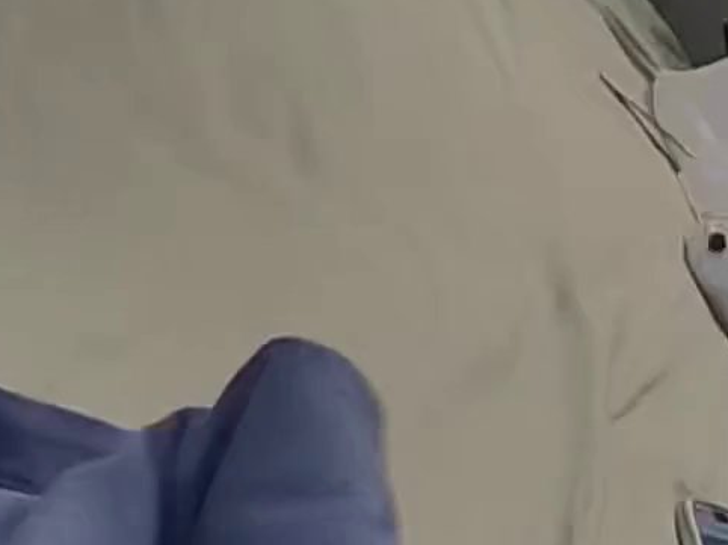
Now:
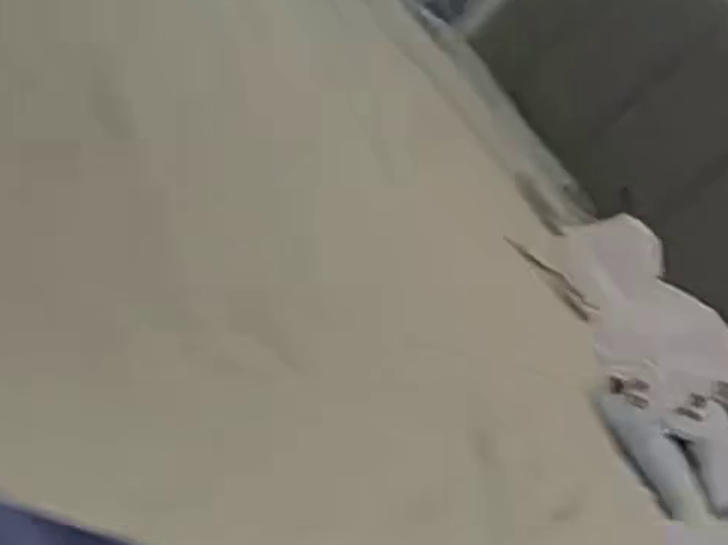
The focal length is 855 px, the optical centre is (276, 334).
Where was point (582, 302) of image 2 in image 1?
[676, 150]
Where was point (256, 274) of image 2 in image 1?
[280, 65]
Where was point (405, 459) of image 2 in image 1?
[464, 302]
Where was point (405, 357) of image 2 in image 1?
[470, 181]
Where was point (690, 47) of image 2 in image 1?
out of view
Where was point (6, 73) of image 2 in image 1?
out of view
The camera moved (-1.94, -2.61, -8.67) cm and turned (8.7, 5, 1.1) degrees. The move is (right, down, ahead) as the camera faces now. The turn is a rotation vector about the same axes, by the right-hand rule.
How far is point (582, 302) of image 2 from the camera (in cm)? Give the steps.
Match in image 1: (676, 150)
Lens distortion: too large to triangulate
Depth by eye ~ 80.9 cm
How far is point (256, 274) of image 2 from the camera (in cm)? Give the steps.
Match in image 1: (280, 65)
Lens distortion: too large to triangulate
Depth by eye ~ 43.1 cm
